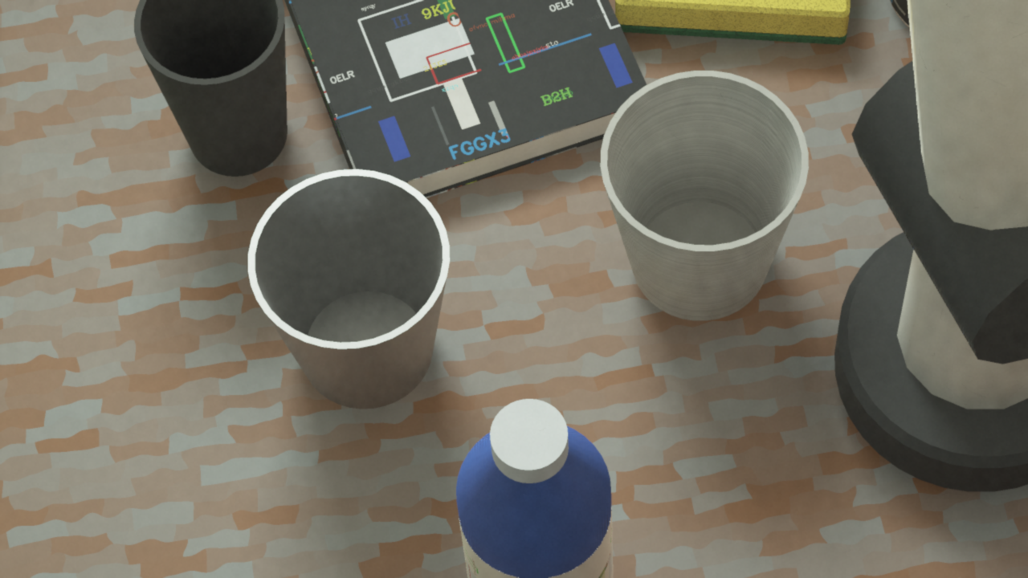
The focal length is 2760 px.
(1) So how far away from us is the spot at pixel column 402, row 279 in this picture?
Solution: 1.28m
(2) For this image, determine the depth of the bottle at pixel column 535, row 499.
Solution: 1.08m
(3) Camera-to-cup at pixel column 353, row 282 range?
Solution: 1.29m
